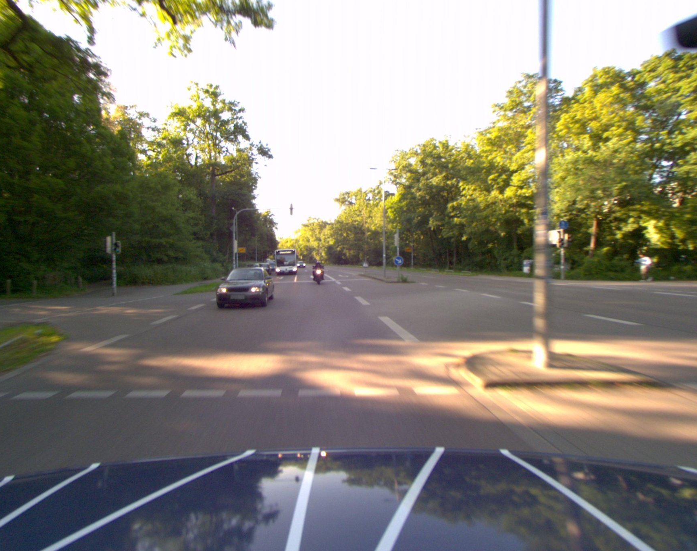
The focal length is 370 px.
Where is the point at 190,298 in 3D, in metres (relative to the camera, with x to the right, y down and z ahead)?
(-7.67, 1.11, 17.06)

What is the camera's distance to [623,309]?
12067 mm

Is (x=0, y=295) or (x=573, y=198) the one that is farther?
(x=573, y=198)

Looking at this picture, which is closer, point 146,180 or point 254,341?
point 254,341

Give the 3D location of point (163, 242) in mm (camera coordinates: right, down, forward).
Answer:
(-13401, -2368, 25289)

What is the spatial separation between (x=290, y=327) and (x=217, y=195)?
129 ft

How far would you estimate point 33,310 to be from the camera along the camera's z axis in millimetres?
12769

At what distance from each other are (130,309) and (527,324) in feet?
42.7

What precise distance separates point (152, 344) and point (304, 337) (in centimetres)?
322

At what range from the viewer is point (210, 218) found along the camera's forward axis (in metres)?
43.4

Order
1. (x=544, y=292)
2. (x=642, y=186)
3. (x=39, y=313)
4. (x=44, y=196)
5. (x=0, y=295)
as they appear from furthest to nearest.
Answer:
(x=642, y=186) > (x=0, y=295) > (x=44, y=196) > (x=39, y=313) > (x=544, y=292)

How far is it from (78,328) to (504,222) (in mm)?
29583

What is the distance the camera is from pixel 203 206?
43565mm

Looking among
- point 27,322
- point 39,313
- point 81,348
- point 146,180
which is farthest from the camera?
point 146,180

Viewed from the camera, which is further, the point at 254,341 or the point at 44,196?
the point at 44,196

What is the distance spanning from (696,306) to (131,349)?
16.1 m

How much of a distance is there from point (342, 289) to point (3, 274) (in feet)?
59.3

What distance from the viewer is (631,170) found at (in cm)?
2322

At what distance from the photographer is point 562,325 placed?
31.3 feet

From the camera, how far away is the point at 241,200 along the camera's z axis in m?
42.8

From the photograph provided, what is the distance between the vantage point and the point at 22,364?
19.0ft

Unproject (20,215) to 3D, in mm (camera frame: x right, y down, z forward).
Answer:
(-17449, -3182, 17849)

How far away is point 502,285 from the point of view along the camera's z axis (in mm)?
22290
